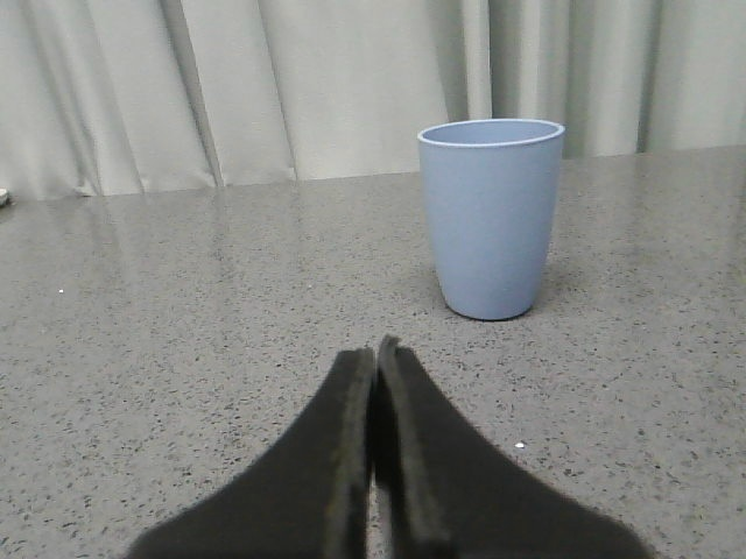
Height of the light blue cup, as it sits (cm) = 10.5
